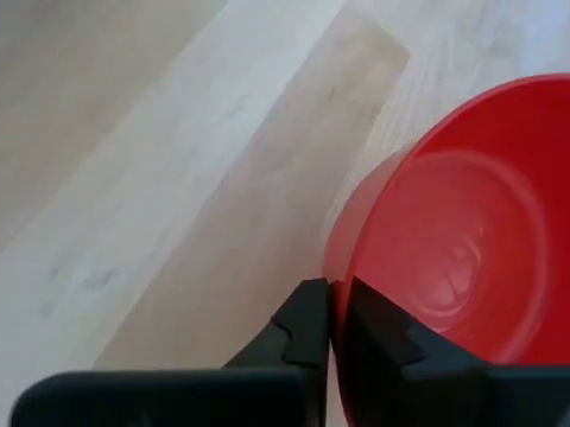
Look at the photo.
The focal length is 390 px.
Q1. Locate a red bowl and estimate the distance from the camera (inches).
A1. [500, 225], 6 inches

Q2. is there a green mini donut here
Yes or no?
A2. no

